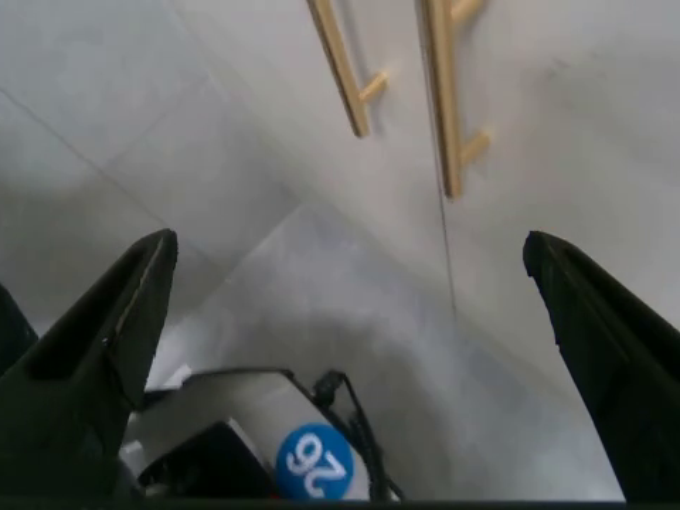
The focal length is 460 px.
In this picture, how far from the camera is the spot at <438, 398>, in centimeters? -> About 75.5 cm.
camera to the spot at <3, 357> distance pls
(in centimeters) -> About 51.1 cm.
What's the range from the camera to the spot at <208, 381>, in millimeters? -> About 671 mm.
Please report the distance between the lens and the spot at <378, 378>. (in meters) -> About 0.797 m.
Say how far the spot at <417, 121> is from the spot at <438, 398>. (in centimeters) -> About 57.1 cm.
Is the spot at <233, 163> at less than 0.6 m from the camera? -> Nope.
